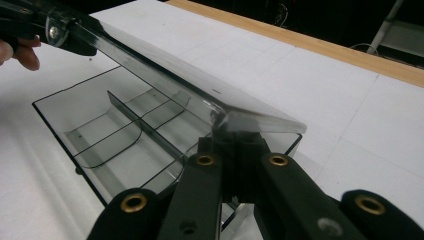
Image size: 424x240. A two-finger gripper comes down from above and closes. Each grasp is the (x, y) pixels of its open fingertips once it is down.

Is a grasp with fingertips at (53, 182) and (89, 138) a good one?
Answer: Yes

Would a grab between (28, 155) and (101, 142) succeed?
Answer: Yes

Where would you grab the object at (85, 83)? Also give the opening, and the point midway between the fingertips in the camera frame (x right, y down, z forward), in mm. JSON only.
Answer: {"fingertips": [[42, 155], [90, 145]], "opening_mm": 37, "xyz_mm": [-121, 26, 181]}

